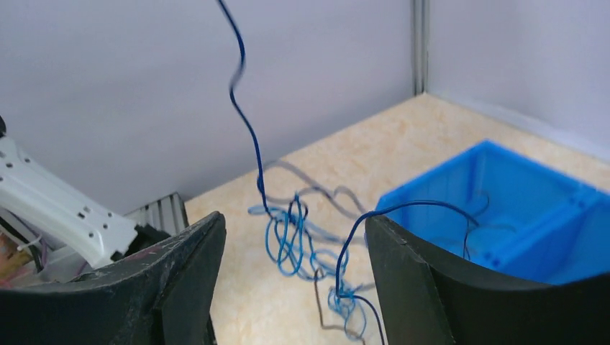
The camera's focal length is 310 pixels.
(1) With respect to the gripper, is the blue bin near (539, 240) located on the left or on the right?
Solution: Right.
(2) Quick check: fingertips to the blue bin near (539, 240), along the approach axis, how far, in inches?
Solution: 3.1 in.
